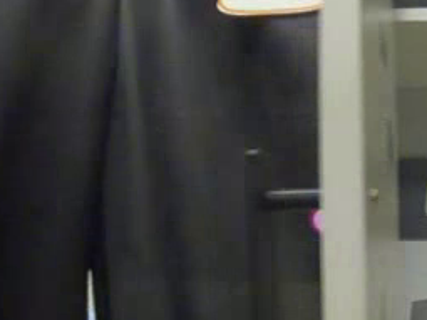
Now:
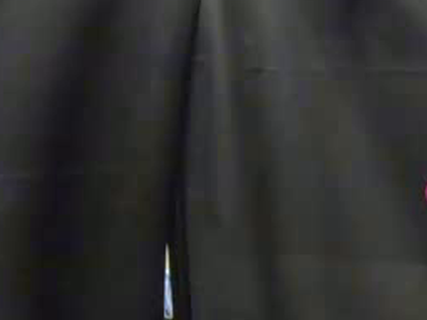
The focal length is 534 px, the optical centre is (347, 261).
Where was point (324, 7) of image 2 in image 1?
[223, 59]
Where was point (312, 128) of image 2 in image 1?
[212, 166]
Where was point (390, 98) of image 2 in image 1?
[278, 138]
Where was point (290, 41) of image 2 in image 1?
[194, 90]
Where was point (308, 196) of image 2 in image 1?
[210, 226]
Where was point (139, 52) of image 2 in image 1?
[65, 102]
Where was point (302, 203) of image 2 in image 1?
[204, 231]
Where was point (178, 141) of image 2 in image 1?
[98, 179]
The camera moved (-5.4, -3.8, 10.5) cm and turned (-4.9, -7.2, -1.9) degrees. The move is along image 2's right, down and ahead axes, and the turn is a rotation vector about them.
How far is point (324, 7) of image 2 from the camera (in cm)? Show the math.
Same point in image 1: (223, 59)
Lens distortion: too large to triangulate
Depth ≈ 64.9 cm
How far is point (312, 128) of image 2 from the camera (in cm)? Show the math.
Same point in image 1: (212, 166)
Lens distortion: too large to triangulate
Depth ≈ 69.0 cm
